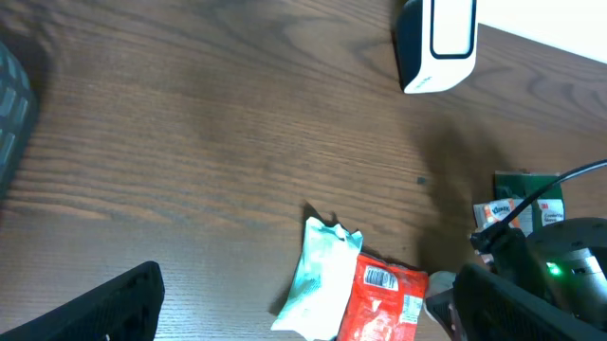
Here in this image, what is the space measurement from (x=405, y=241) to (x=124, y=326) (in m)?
0.382

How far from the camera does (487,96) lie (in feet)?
1.617

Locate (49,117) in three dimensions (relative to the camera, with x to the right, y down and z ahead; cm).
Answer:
(-25.7, -5.3, 30.5)

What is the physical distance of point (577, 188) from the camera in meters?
0.532

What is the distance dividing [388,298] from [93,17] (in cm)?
45.4

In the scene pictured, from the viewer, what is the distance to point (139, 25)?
0.343m

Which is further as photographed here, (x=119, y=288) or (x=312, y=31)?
(x=312, y=31)

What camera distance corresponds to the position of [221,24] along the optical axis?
1.222ft

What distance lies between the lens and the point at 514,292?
0.232 feet

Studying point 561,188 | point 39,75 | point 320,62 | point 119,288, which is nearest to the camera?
point 119,288

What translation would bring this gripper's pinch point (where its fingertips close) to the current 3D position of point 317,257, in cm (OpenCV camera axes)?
(1.4, 6.3, 24.8)

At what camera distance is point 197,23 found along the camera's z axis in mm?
363

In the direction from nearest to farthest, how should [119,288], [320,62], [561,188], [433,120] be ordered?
[119,288], [320,62], [433,120], [561,188]

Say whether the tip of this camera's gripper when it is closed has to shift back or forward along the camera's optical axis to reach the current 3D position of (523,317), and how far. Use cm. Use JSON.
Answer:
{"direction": "back", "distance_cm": 3.1}

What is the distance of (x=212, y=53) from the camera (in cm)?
36.5

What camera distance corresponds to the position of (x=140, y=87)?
1.099ft

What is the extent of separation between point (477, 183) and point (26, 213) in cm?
55.4

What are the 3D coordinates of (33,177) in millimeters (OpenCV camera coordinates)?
(-264, 7, 295)

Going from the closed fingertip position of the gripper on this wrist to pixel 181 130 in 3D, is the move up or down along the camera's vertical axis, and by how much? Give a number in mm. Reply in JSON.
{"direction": "up", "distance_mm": 79}

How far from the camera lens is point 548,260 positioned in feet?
0.725

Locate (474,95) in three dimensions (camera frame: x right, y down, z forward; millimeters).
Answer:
(267, -120, 484)

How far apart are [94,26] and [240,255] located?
0.296m

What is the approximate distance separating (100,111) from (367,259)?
1.112 ft

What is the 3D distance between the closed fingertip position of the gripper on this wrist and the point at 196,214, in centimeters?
26.9

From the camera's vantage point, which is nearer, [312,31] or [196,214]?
[196,214]

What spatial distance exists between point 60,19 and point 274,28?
23.1 centimetres

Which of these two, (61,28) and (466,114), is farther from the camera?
(466,114)
